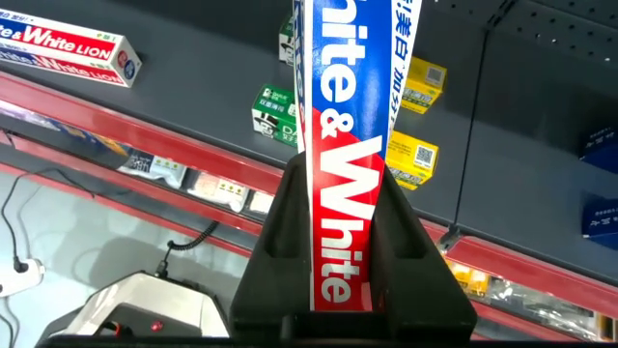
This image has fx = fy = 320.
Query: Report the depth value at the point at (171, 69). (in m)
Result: Depth: 0.369 m.
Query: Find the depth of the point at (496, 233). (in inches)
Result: 12.9 in, roughly.
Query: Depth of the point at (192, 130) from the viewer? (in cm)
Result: Roughly 34.6 cm.
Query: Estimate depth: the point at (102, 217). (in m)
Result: The point at (102, 217) sits about 1.181 m away.
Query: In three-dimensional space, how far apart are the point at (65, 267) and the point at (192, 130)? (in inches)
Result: Around 46.0 in, point to point.
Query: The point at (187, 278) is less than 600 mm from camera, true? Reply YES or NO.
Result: NO.
